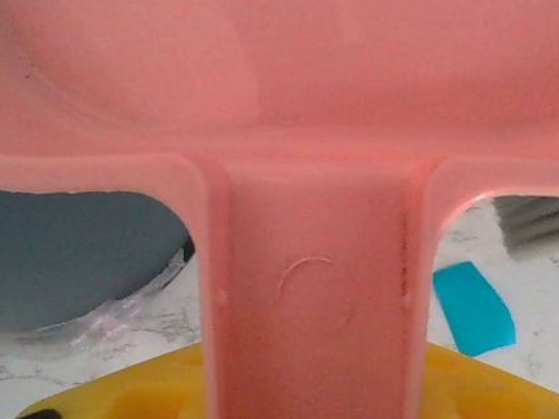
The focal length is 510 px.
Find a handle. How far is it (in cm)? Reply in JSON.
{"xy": [316, 268], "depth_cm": 5.5}
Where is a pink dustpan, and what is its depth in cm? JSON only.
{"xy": [318, 74], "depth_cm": 8.6}
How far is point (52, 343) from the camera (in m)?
0.297
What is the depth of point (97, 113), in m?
0.090
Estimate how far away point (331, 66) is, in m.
0.086
